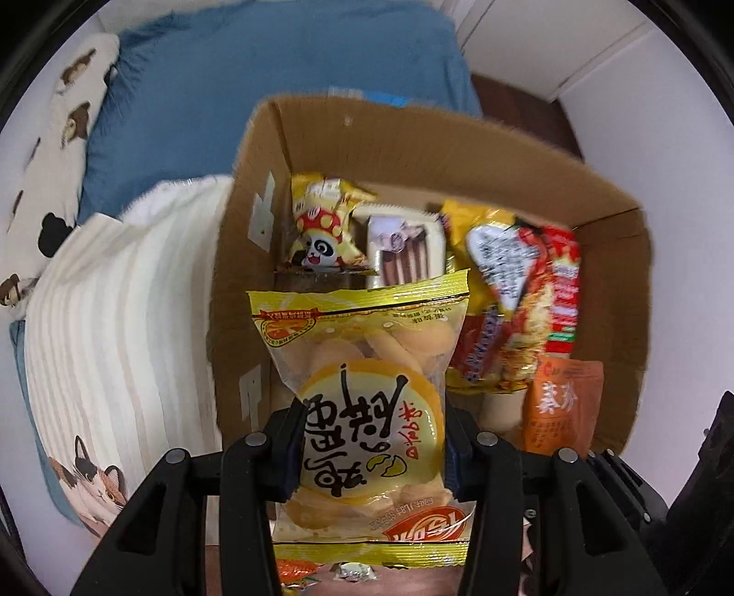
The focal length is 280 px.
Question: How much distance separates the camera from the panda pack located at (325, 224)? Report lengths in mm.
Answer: The camera is 186 millimeters from the panda pack located at (325, 224).

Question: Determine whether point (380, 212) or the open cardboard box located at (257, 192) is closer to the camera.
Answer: Pretty sure it's the open cardboard box located at (257, 192).

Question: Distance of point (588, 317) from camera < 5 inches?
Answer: no

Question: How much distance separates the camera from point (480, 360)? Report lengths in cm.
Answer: That's 20.8 centimeters.

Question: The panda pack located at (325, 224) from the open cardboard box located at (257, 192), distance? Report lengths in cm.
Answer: approx 5.3 centimeters

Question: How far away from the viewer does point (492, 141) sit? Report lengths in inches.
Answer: I'd estimate 6.1 inches.

